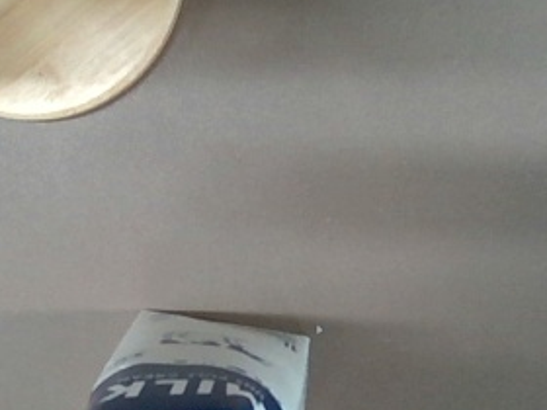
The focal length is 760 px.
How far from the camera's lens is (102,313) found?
1.075 feet

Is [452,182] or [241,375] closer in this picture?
[241,375]

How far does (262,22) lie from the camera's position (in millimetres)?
315

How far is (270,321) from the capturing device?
326 mm

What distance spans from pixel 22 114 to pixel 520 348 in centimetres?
23.0

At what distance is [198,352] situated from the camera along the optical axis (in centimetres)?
24.7

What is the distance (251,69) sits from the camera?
31.7cm

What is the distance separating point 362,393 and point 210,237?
96mm

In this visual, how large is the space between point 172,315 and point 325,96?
111mm

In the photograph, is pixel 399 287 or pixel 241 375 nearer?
pixel 241 375

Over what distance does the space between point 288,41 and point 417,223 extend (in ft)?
0.297

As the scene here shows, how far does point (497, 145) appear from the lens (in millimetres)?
317

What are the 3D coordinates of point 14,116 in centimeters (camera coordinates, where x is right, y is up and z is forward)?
(-10.5, 3.6, 31.1)

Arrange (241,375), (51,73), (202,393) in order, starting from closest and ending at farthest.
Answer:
1. (202,393)
2. (241,375)
3. (51,73)

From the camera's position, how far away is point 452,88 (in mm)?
316

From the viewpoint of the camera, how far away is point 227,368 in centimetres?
22.7

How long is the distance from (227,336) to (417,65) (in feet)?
0.433

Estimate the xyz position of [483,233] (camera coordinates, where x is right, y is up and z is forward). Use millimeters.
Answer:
(87, -13, 320)

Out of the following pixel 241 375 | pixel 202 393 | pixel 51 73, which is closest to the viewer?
pixel 202 393

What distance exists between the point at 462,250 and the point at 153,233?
0.130 m

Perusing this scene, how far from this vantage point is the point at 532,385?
32.6 cm

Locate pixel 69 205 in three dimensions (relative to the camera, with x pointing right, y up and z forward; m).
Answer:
(-0.087, -0.001, 0.324)
